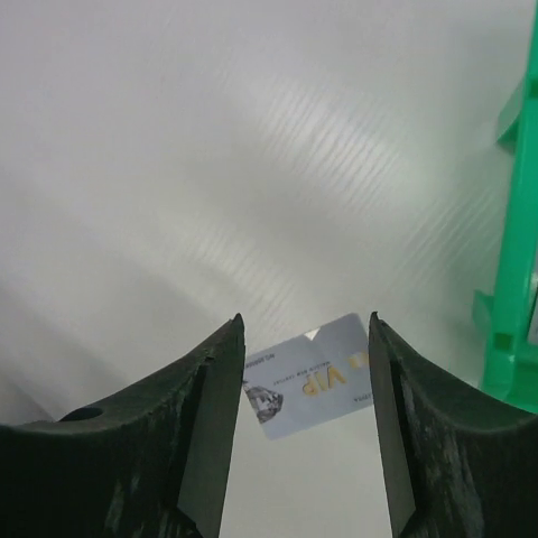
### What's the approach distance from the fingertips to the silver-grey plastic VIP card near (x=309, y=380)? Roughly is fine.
About 39 mm.

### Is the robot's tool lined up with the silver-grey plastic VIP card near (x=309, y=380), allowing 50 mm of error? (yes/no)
No.

